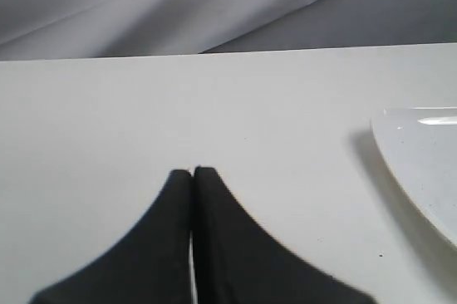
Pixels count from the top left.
Is the plate near [424, 165] sitting left or right of the fingertips? Answer: Right.
Find the depth of the plate near [424, 165]. Answer: 39.7 cm.
